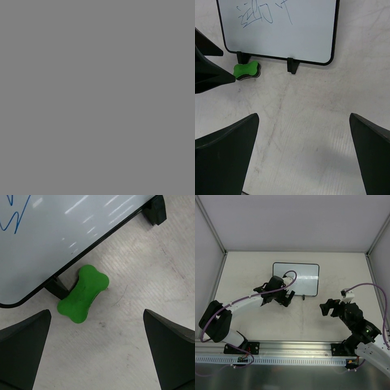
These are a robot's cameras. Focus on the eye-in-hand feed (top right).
### Say the depth of pixel (279, 47).
About 35.1 centimeters

### What distance is the whiteboard at (296, 32) from the camera at?
About 31.9 centimeters

### What's the z-distance of the green eraser at (246, 70) from the camera?
About 39.8 centimeters

### Measure how far the green eraser at (246, 70) and pixel (259, 162) are from each other.
About 21.5 centimeters

### Which one is farther, camera-wise: pixel (269, 66) or pixel (209, 34)?
Pixel (209, 34)

### Which is nearest the camera out of pixel (228, 93) and pixel (286, 153)?
Pixel (286, 153)

### If I'm looking through this camera, how far away is pixel (259, 162)?
About 33.0 centimeters

### Give the depth of pixel (287, 109) relative to the camera.
About 34.2 centimeters

